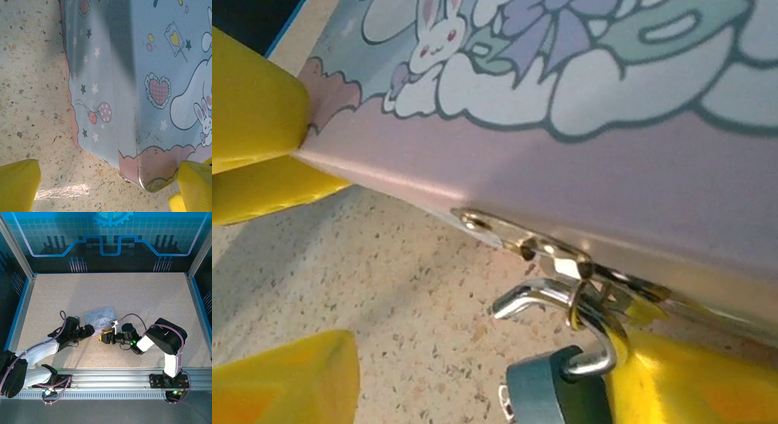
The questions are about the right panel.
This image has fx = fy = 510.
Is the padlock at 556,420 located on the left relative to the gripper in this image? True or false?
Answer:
false
